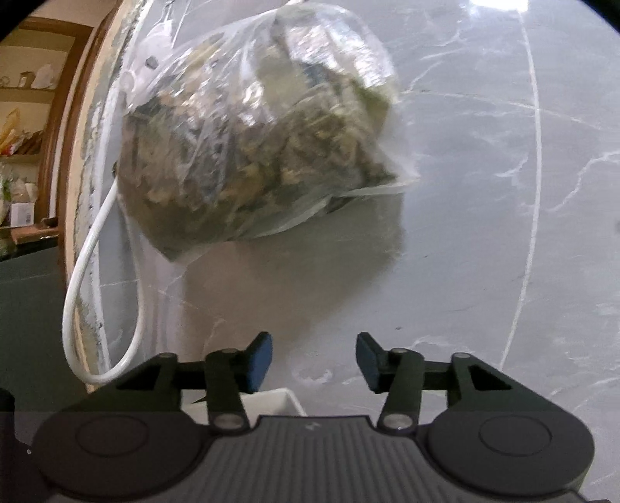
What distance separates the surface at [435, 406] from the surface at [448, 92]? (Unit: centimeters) 32.4 centimeters
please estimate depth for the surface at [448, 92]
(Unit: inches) 9.1 inches
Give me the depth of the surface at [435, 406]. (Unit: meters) 0.254 meters
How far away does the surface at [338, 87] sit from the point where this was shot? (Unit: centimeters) 17.0 centimeters
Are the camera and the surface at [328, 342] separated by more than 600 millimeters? No
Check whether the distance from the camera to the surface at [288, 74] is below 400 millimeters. Yes
